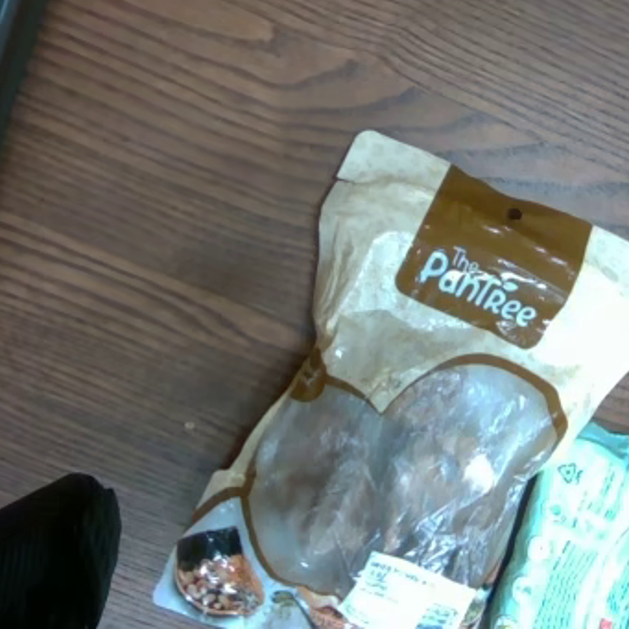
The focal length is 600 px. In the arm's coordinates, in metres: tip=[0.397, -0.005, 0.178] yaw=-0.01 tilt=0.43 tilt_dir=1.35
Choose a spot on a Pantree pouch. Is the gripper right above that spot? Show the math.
Pantree pouch: at (486, 303)
Going straight down, the gripper lands at: (363, 368)
Gap right in the image: about 0.052 m
Gap up in the image: about 0.026 m
Image right, in the arm's axes = (cos(yaw), sin(yaw)) = (cos(-0.01), sin(-0.01)) = (1.000, -0.010)
Image up, in the arm's axes = (-sin(yaw), cos(yaw)) = (0.010, 1.000)
Move = gap right * image right + gap up * image up = 0.052 * (1.000, -0.010) + 0.026 * (0.010, 1.000) = (0.052, 0.025) m
New position = tip + move = (0.397, -0.005) + (0.052, 0.025) = (0.449, 0.020) m
Length of the move = sqrt(0.052^2 + 0.025^2) = 0.058 m
Lined up (within 0.02 m)? 0.058 >= 0.02, so no
